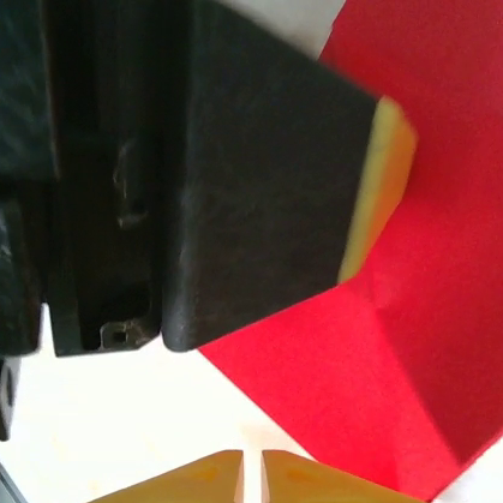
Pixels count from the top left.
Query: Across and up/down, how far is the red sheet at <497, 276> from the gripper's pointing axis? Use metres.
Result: Right: 0.056 m; up: 0.029 m.
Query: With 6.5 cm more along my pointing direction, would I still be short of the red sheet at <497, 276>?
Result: No.
